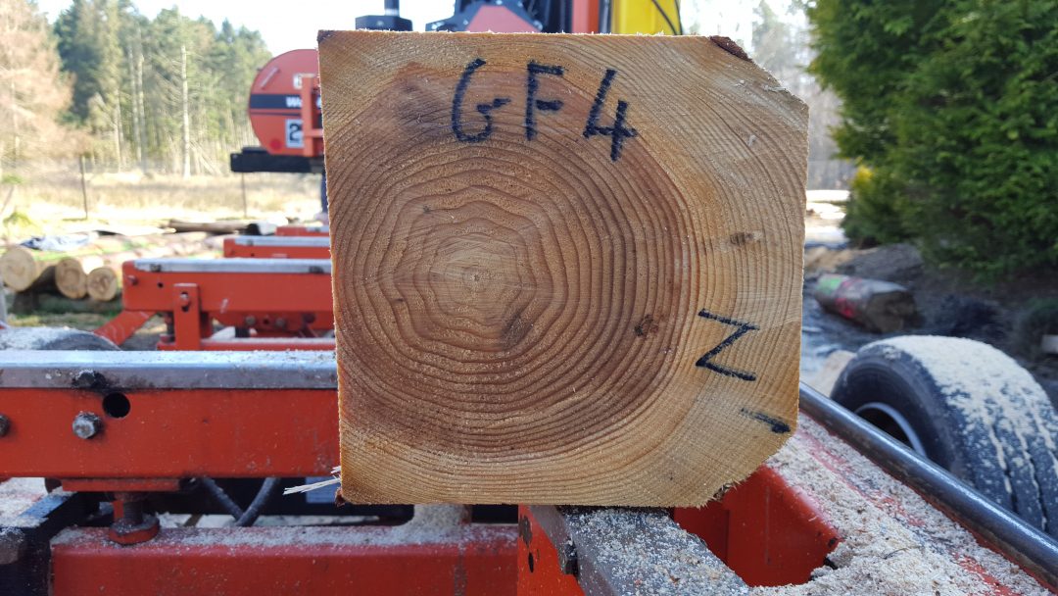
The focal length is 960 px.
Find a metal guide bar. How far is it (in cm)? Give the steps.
Pixel: (234, 265)
Endpoints: (132, 265), (329, 265)
Apparent span = 329 − 132 = 197 px
Physical span ≈ 29.3 cm
Depth = focal length × physical span / apparent span = 960 × 29.3 / 197 = 142.8 cm
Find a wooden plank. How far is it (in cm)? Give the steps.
Pixel: (560, 265)
Endpoints: (319, 44), (772, 451)
Apparent span = √((772 − 319)² + (451 − 44)²) = 609 px
Physical span ≈ 38.3 cm
Depth = focal length × physical span / apparent span = 960 × 38.3 / 609 = 60.4 cm
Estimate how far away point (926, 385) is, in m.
0.855
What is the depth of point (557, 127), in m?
0.592
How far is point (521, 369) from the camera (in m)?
0.612
